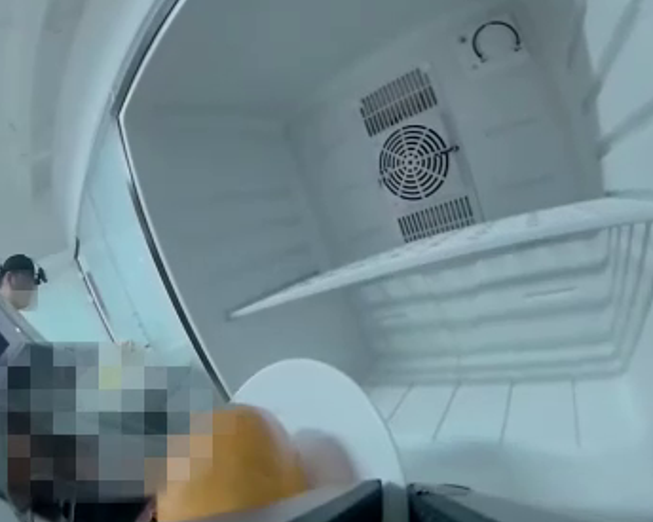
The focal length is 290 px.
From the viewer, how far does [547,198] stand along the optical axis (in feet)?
0.768

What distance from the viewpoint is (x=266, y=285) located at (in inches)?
13.64

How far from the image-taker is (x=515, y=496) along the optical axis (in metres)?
0.120

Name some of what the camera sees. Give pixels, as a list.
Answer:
- wire shelf (452, 238)
- food (230, 464)

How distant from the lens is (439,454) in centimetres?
19.1

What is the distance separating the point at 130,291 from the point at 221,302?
90.88 inches

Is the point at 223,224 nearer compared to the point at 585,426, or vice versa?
the point at 585,426

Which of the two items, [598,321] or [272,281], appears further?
[272,281]

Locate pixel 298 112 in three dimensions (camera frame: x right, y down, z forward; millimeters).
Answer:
(-42, -200, 393)

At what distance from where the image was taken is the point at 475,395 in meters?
0.242

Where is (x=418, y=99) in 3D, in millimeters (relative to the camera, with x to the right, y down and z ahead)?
(91, -180, 297)

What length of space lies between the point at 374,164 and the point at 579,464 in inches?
14.22

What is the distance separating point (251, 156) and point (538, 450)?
0.438 metres

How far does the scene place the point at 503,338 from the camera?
283mm

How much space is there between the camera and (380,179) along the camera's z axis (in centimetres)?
33.4

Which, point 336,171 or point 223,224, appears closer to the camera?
point 223,224

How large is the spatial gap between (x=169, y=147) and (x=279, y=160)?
0.149m

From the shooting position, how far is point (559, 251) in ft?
0.762
